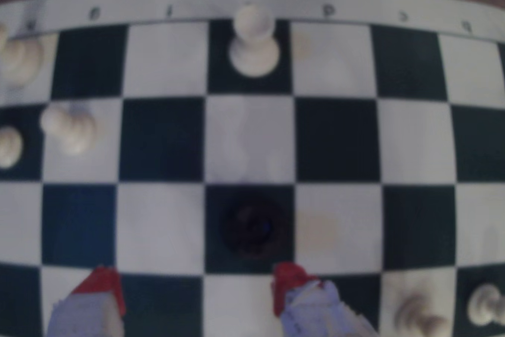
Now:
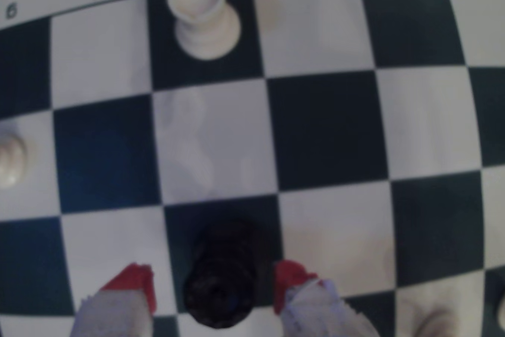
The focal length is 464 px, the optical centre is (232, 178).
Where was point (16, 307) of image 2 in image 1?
[62, 260]
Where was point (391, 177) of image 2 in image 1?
[383, 182]
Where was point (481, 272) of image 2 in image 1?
[453, 269]
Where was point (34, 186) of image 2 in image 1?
[97, 157]
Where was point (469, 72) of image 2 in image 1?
[451, 108]
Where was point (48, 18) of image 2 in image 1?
[127, 26]
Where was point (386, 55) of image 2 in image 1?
[386, 88]
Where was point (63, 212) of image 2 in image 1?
[120, 181]
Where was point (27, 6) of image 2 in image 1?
[108, 12]
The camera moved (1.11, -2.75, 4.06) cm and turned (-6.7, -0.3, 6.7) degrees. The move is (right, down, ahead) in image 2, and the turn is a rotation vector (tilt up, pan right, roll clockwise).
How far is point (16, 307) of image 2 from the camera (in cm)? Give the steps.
Match in image 1: (62, 260)
Lens distortion: too large to triangulate
Depth by eye: about 15.1 cm
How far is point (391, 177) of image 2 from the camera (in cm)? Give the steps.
Match in image 1: (383, 182)
Lens distortion: too large to triangulate
Depth by eye: about 14.4 cm
